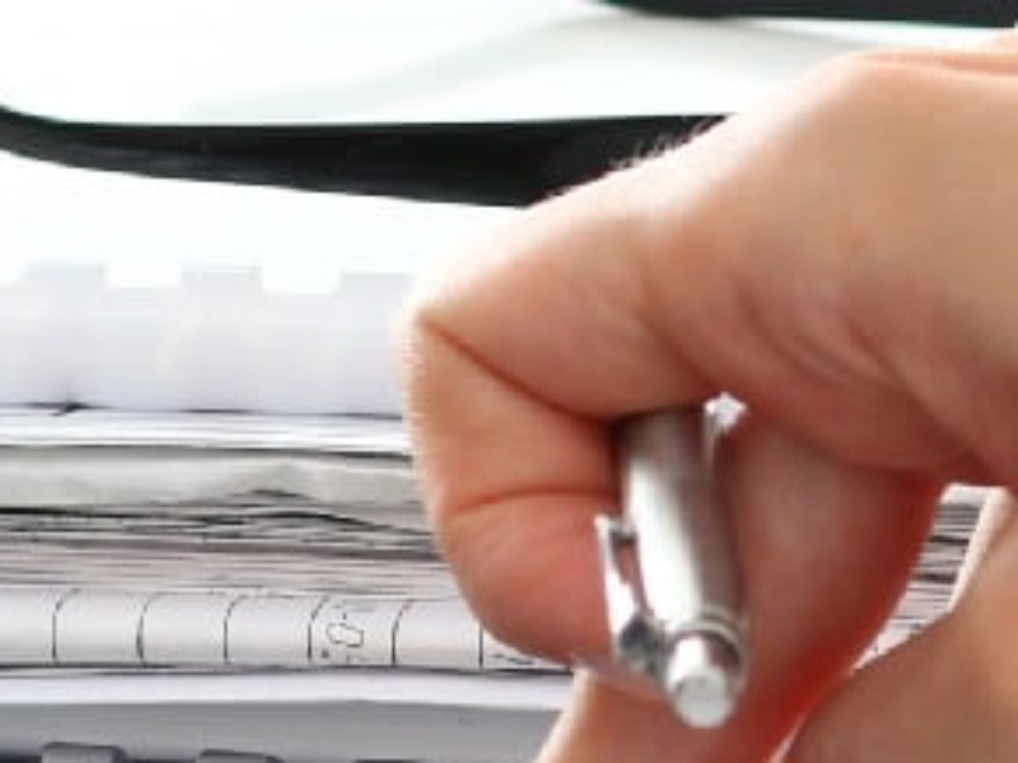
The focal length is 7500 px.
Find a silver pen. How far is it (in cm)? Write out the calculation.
Position in the image: (673, 568)
Edges: (652, 414), (694, 726)
Size in pixels = sqrt((694 - 652)^2 + (726 - 414)^2) = 315 px
Real size ≈ 2.5 cm
Distance from the camera = focal length * real size / size in pixels = 7500 * 2.5 / 315 = 59.5 cm
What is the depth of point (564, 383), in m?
0.63
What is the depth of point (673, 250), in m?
0.62
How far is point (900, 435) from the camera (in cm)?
63.4
